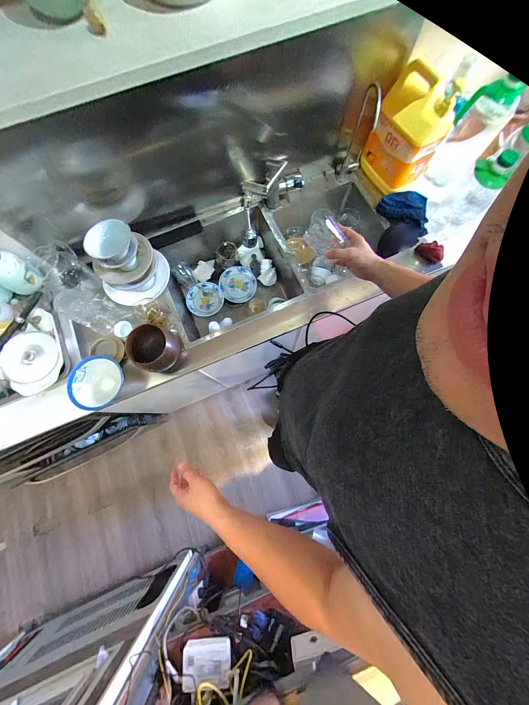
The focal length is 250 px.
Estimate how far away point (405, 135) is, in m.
0.698
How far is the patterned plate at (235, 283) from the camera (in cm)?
98.9
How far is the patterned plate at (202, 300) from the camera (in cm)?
99.1
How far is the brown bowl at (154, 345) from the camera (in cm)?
72.2
